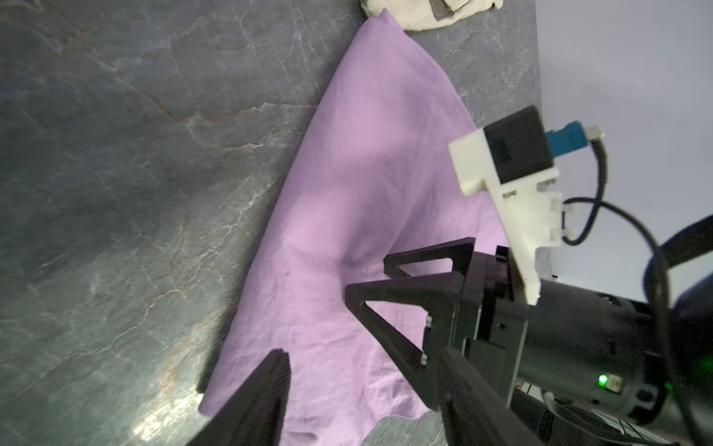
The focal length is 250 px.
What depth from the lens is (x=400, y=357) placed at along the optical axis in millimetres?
144

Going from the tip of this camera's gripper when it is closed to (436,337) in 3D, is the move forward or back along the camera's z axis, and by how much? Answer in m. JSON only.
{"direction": "forward", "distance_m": 0.037}

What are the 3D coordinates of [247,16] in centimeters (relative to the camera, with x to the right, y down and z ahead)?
(-7.1, -12.1, 15.9)

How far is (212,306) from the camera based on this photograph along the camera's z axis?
155 millimetres

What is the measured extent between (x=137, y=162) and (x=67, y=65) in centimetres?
4.5

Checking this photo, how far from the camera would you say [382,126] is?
20.3 centimetres

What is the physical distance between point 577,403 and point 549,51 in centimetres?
52.3

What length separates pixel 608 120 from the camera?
41.3 centimetres

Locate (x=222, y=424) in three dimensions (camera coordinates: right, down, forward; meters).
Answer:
(-0.035, 0.049, 0.064)

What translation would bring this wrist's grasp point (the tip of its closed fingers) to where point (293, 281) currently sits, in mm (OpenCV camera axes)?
(-44, -12, 72)

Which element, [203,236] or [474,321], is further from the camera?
[203,236]

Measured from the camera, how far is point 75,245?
0.392 ft

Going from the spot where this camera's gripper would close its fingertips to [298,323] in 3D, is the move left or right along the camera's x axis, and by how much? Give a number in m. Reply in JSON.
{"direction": "left", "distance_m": 0.041}

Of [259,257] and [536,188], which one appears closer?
[536,188]

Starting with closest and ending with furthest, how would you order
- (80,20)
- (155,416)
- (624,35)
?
(80,20) < (155,416) < (624,35)

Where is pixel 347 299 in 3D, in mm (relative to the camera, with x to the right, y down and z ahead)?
(-8, 49, 166)

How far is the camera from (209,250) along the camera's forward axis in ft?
0.501

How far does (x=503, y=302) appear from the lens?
0.400 feet

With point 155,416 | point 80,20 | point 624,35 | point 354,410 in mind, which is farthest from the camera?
point 624,35

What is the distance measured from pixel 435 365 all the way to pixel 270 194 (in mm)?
139

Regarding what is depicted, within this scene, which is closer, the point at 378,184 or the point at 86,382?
the point at 86,382

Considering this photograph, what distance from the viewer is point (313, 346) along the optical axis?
0.575 feet

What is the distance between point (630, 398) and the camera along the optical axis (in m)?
0.116

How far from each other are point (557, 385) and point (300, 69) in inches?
9.37

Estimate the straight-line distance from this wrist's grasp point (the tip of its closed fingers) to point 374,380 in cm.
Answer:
13.5

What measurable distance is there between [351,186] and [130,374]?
0.165 metres

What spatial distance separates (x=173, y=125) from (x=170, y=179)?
0.093ft
